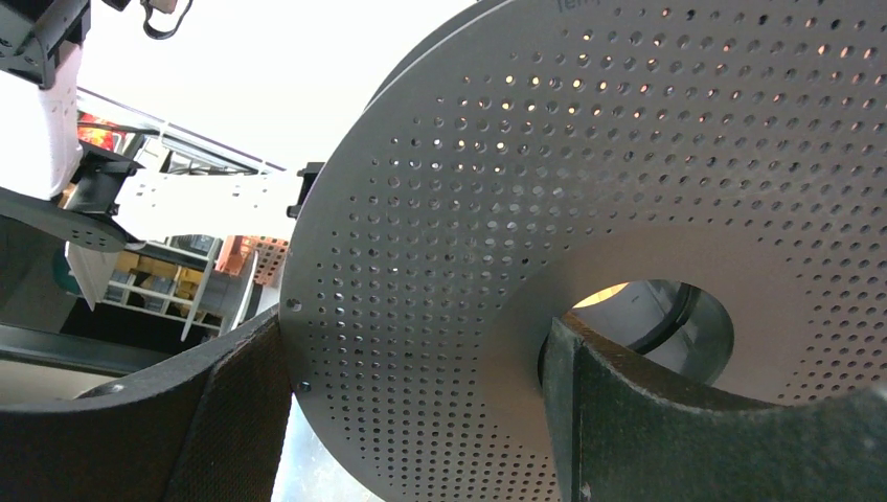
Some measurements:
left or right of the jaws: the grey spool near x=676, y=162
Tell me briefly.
To bring the tool in line with the grey spool near x=676, y=162, nudge it right.
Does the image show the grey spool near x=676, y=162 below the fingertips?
No.
